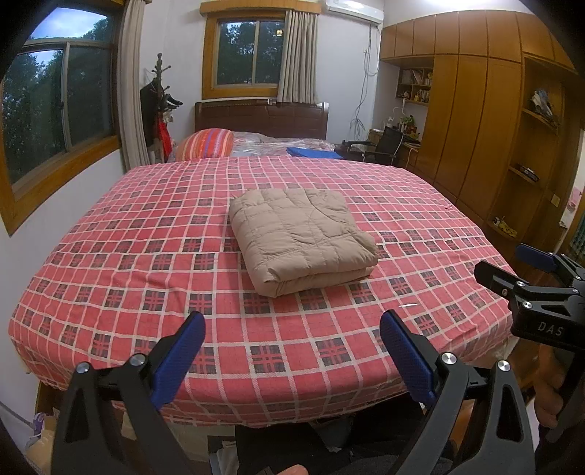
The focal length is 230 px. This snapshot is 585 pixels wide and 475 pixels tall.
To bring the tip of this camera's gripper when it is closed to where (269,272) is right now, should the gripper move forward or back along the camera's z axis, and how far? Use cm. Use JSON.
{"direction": "forward", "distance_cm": 8.7}

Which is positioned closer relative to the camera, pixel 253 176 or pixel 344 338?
pixel 344 338

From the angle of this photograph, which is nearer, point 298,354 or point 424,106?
point 298,354

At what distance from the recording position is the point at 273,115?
8.564 ft

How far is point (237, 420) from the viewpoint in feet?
0.56

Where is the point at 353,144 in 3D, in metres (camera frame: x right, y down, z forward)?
(0.809, -1.377, 2.696)

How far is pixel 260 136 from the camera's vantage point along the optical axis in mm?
2616

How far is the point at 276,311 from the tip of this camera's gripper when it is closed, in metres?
0.10

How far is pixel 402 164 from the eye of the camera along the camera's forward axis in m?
2.18

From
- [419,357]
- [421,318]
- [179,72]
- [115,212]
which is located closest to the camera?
[419,357]

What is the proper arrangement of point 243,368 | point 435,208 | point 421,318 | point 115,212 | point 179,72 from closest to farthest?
point 243,368 < point 421,318 < point 115,212 < point 435,208 < point 179,72

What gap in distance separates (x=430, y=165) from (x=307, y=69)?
6.386ft

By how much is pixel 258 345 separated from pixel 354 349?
91 millimetres

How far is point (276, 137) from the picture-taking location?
9.126ft

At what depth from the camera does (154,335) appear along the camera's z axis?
186mm

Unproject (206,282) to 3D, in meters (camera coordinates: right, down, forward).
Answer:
(-0.105, 0.043, 0.253)

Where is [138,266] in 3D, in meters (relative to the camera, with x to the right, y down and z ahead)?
(-0.222, 0.028, 0.262)

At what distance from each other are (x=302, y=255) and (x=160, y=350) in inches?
6.83

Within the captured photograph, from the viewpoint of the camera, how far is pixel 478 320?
0.21 meters

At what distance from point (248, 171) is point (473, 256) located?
0.58 metres

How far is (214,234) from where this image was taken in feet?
1.08

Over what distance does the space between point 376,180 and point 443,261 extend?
34.5cm

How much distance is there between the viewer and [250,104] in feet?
8.20

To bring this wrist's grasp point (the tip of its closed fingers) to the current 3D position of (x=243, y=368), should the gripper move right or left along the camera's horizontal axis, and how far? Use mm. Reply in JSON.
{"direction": "left", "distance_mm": 44}

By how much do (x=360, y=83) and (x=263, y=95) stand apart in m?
1.38

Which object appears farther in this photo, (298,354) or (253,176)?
(253,176)

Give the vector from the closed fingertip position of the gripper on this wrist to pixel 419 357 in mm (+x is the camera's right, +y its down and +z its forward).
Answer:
(53, 12, -56)
